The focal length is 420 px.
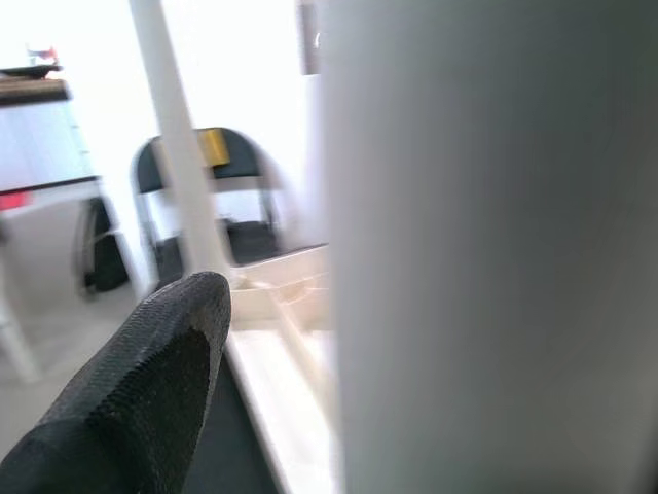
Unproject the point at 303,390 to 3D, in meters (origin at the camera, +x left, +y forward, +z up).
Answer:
(0.018, 0.306, -0.110)

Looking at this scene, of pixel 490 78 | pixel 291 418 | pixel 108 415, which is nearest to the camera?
pixel 108 415

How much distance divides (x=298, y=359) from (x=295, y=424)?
2.70 inches

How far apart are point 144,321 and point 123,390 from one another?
0.01 m

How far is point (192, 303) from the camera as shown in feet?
0.26

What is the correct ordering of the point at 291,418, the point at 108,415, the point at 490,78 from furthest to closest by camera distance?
the point at 291,418 > the point at 490,78 > the point at 108,415

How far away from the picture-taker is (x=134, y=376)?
62mm

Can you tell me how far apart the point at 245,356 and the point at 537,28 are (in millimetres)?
304

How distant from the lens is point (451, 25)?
0.08m

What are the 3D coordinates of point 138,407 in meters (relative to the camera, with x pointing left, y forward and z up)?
(0.028, 0.061, -0.024)

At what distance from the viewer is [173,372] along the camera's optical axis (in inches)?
2.68

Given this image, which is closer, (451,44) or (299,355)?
(451,44)

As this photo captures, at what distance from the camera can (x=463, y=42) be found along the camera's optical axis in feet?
0.27

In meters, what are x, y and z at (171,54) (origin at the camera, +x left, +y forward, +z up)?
(0.129, 0.341, 0.154)

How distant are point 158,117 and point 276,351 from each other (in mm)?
220

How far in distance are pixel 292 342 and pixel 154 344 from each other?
11.70 inches

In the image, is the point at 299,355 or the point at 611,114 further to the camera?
the point at 299,355

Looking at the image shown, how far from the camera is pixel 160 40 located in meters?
0.34

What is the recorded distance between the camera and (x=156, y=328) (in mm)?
70

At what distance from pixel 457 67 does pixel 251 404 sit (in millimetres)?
259

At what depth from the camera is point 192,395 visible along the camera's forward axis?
0.07m

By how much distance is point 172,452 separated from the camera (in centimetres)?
6.5
